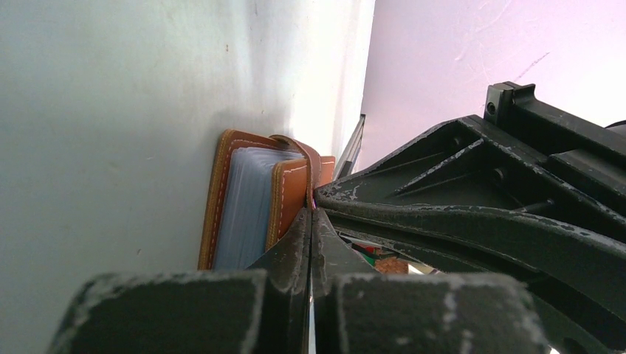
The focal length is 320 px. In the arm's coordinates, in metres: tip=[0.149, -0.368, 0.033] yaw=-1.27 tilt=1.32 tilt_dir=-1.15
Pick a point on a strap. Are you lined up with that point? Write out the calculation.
Strap: at (314, 160)
Where the gripper would land if lowered vertically: (311, 216)
Gap right in the picture ≈ 0.021 m
Gap up in the picture ≈ 0.017 m
Picture right, in the arm's axes = (cos(yaw), sin(yaw)) = (cos(-1.27), sin(-1.27)) = (0.296, -0.955)
Picture up, in the arm's axes = (-sin(yaw), cos(yaw)) = (0.955, 0.296)
Move = gap right × picture right + gap up × picture up = 0.021 × (0.296, -0.955) + 0.017 × (0.955, 0.296) = (0.022, -0.015) m
Target = tip + move = (0.149, -0.368) + (0.022, -0.015) = (0.171, -0.383) m
Distance to move = √(0.022² + (-0.015)²) = 0.027 m
Lined up (within 0.02 m)? 0.027 ≥ 0.02, so no
